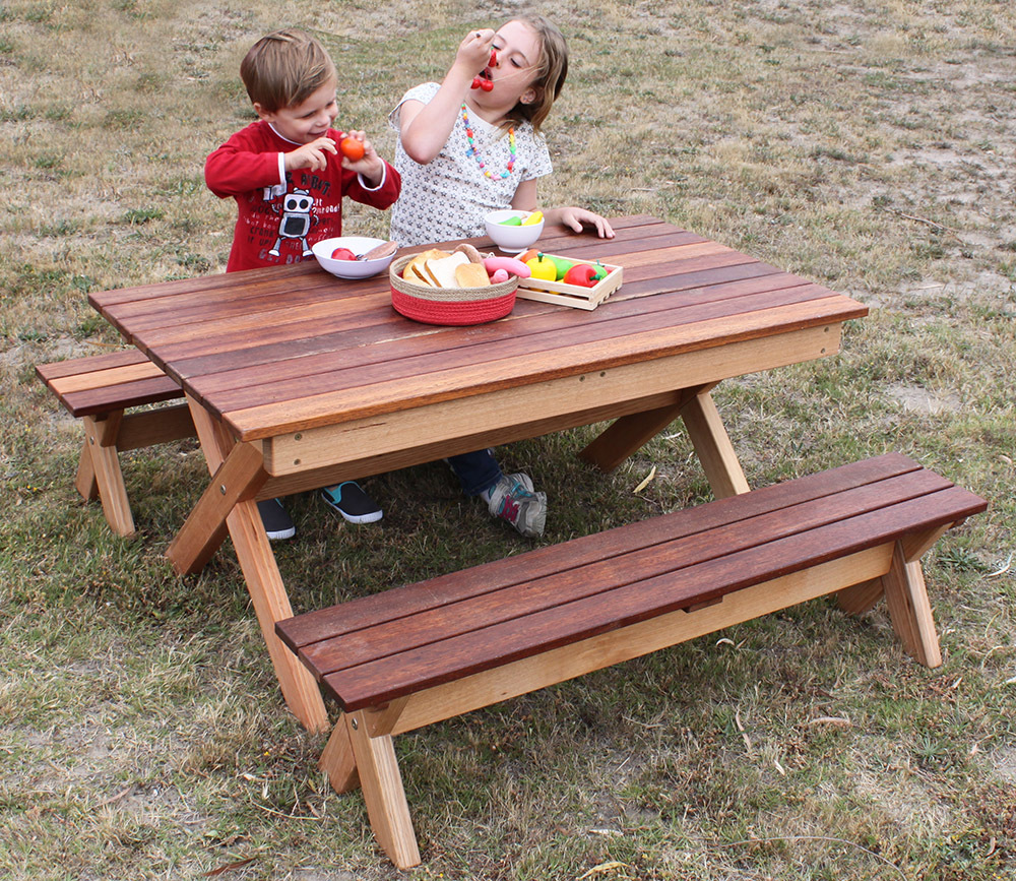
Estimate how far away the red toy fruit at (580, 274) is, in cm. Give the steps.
Edge pixels: (563, 280), (597, 280)
True span: about 8.8 cm
Span in pixels = 597 - 563 = 34 px
Focal length: about 1010 px
Depth = focal length * true span / span in pixels = 1010 * 8.8 / 34 = 261.4 cm
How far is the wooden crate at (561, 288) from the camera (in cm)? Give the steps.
Edge pixels: (520, 280), (612, 293)
True span: about 23.6 cm
Span in pixels = sqrt((612 - 520)^2 + (293 - 280)^2) = 93 px
Depth = focal length * true span / span in pixels = 1010 * 23.6 / 93 = 256.3 cm
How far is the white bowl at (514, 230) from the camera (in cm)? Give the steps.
Edge pixels: (484, 225), (544, 225)
True span: about 16.7 cm
Span in pixels = 544 - 484 = 60 px
Depth = focal length * true span / span in pixels = 1010 * 16.7 / 60 = 281.1 cm
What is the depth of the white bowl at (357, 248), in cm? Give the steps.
Edge pixels: (316, 259), (392, 255)
True span: about 20.1 cm
Span in pixels = sqrt((392 - 316)^2 + (259 - 255)^2) = 76 px
Depth = focal length * true span / span in pixels = 1010 * 20.1 / 76 = 267.1 cm
